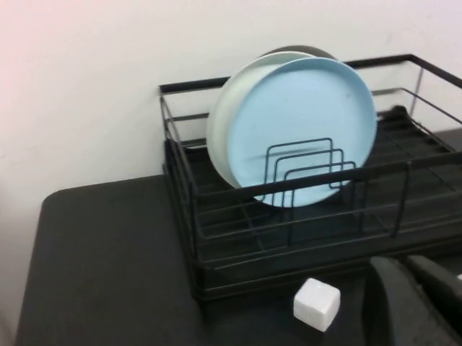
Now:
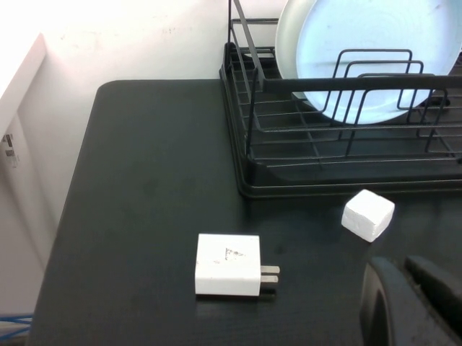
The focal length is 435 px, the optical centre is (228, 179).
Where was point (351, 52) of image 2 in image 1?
[277, 147]
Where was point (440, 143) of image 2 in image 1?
[373, 219]
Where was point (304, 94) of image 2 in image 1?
[243, 186]
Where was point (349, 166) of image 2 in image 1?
[293, 253]
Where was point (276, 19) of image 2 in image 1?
[207, 115]
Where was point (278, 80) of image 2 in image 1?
[212, 193]
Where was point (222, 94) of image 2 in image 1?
[167, 191]
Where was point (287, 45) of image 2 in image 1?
[219, 143]
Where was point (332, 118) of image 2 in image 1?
[271, 205]
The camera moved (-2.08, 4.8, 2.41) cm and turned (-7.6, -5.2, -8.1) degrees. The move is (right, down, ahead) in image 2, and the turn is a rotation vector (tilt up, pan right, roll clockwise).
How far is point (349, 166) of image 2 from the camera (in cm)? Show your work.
Same point in image 1: (293, 253)
Lens distortion: small
With the camera's turn undone = (293, 253) rotated by (7.6, 5.2, 8.1) degrees = (326, 207)
Disparity in y = 207 - 166 = 41 px
Pixels from centre = 207 - 179 = 28 px
Depth = (focal length × move down - pixels from centre × move ahead) / disparity = (435 × 4.8 - 28 × 2.41) / 41 = (2088 - 67.48) / 41 = 2020.52 / 41 = 49.3 cm
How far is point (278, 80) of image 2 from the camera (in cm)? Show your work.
Same point in image 1: (212, 193)
Lens distortion: small
With the camera's turn undone = (212, 193) rotated by (7.6, 5.2, 8.1) degrees = (254, 136)
Disparity in y = 136 - 80 = 56 px
Pixels from centre = 136 - 179 = -43 px
Depth = (focal length × move down - pixels from centre × move ahead) / disparity = (435 × 4.8 - (-43) × 2.41) / 56 = (2088 - (-103.63)) / 56 = 2191.63 / 56 = 39.1 cm
